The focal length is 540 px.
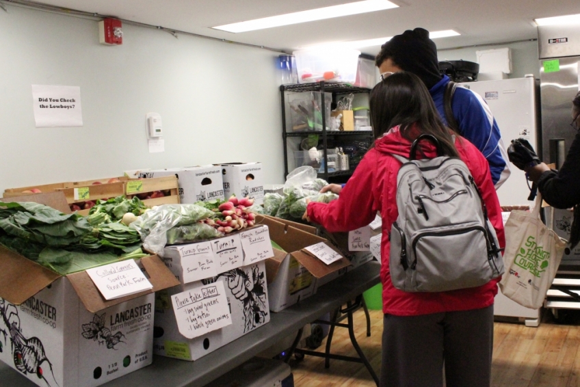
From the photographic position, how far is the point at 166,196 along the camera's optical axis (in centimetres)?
317

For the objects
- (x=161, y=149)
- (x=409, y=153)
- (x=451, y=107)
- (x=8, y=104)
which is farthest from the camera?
(x=161, y=149)

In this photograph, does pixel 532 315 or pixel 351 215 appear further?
pixel 532 315

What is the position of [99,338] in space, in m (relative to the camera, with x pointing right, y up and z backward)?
(-0.48, -0.37, -1.36)

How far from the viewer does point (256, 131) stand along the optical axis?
15.4ft

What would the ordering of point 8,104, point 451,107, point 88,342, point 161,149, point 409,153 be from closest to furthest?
point 88,342 → point 409,153 → point 451,107 → point 8,104 → point 161,149

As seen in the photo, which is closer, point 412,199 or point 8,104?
point 412,199

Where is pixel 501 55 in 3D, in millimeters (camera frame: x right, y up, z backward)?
(2014, 1316, -5148)

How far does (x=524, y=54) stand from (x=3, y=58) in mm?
4566

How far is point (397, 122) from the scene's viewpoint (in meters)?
1.67

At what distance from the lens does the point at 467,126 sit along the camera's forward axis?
206 cm

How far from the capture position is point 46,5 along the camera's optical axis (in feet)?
9.77

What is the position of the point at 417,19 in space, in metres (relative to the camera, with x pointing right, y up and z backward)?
(0.92, 1.25, -3.89)

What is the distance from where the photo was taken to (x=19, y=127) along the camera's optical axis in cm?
291

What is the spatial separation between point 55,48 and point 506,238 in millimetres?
2675

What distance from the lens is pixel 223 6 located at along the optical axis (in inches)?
125

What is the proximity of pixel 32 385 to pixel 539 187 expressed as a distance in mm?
2020

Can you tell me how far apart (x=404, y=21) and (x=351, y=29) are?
0.40 m

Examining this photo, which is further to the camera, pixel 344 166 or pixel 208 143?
pixel 344 166

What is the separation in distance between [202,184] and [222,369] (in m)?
1.97

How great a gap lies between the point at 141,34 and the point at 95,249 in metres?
2.51

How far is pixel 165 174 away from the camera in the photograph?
329 cm

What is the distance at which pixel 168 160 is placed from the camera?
3.82 meters
